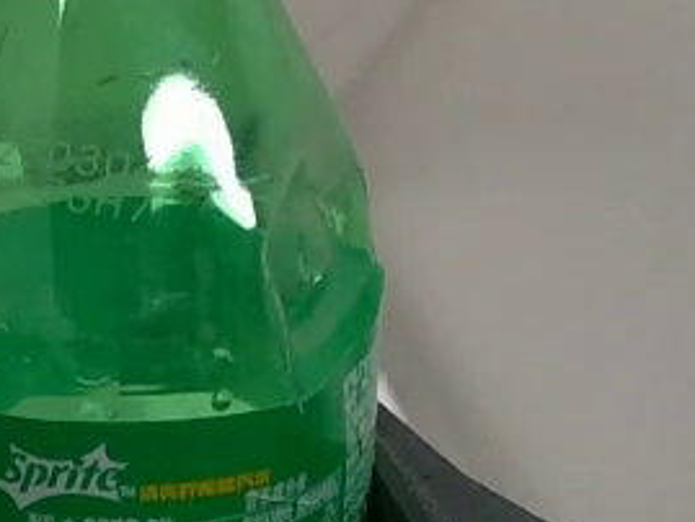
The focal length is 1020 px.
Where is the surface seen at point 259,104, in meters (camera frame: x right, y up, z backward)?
(-0.008, 0.013, -0.087)

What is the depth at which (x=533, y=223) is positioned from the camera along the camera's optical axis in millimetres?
802

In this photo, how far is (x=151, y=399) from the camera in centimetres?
8.1

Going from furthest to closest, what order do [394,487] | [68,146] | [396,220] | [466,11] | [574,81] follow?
[396,220] → [466,11] → [574,81] → [394,487] → [68,146]

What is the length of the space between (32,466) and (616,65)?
70.5 centimetres

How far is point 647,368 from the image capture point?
75.5cm

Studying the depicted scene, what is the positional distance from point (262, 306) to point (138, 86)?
21mm

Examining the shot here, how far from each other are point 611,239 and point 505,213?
0.291ft

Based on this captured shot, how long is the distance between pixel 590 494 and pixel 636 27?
342 mm

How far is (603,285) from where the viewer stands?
0.770 m

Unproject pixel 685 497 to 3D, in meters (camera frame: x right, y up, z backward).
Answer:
(0.232, -0.166, -0.748)

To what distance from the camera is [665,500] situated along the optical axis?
75.9 centimetres

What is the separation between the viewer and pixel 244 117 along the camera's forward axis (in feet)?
0.281

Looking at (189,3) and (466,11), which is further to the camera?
(466,11)

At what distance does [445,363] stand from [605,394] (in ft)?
0.476

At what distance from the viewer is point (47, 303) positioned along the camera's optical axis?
0.080 meters

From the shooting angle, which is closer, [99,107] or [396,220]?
[99,107]

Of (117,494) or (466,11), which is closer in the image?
(117,494)

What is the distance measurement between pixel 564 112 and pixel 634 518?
299 mm

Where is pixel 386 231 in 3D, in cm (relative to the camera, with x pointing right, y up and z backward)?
(3.0, 2.5, -90.2)

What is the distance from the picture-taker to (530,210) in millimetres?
802

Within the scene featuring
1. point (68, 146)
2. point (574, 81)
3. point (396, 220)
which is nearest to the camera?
point (68, 146)

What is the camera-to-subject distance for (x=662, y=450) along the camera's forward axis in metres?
0.756
